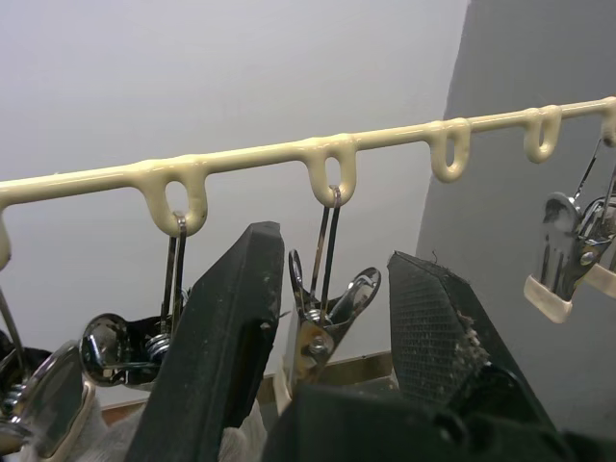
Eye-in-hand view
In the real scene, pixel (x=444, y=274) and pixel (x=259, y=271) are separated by 4.1 cm, point to point.
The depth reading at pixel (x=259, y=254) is 8.2 cm.
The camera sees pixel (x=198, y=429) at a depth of 5.0 cm.
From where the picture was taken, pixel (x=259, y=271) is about 7.7 cm away.
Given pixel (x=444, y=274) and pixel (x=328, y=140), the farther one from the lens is pixel (x=328, y=140).
